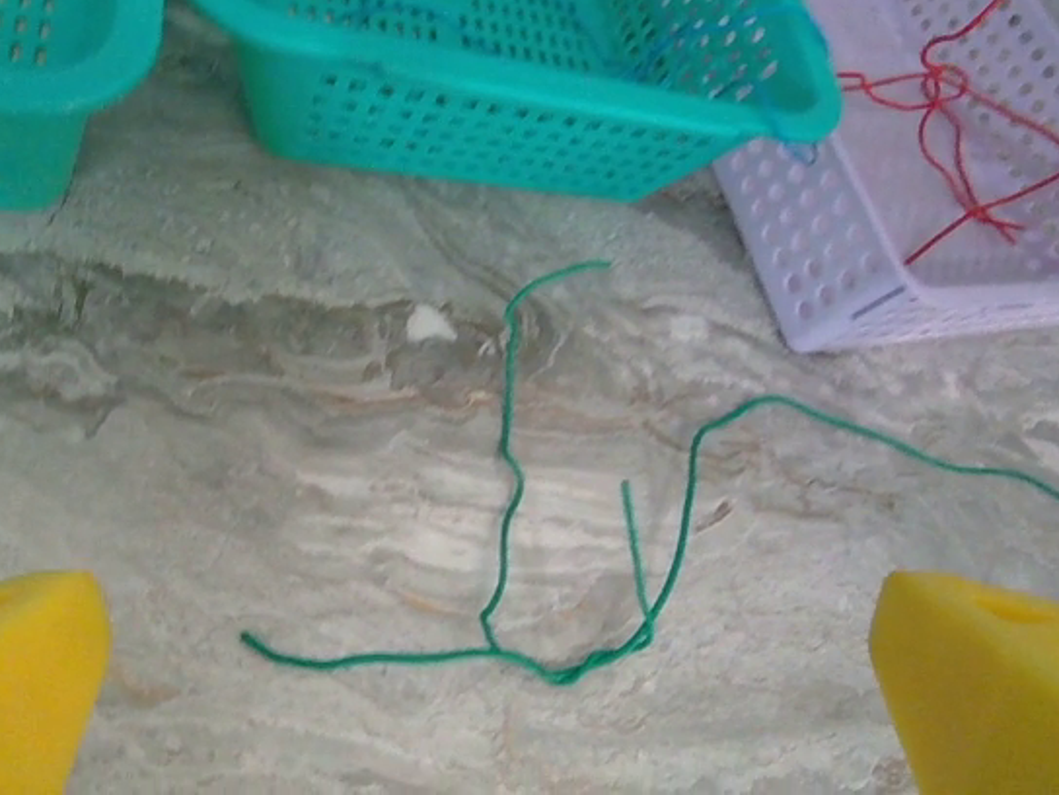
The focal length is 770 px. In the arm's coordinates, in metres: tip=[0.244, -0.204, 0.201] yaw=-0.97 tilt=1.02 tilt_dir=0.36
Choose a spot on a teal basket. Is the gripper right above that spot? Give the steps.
Teal basket: pixel (573, 26)
Going straight down, the gripper lands at: (279, 712)
Gap right in the image ≈ 0.116 m
Gap up in the image ≈ 0.358 m
Image right, in the arm's axes = (cos(yaw), sin(yaw)) = (cos(-0.97), sin(-0.97)) = (0.565, -0.825)
Image up, in the arm's axes = (-sin(yaw), cos(yaw)) = (0.825, 0.565)
Move = gap right × image right + gap up × image up = 0.116 × (0.565, -0.825) + 0.358 × (0.825, 0.565) = (0.361, 0.107) m
Goal = tip + move = (0.244, -0.204) + (0.361, 0.107) = (0.605, -0.097) m
Length of the move = √(0.361² + 0.107²) = 0.377 m
Lined up (within 0.02 m)? 0.377 ≥ 0.02, so no
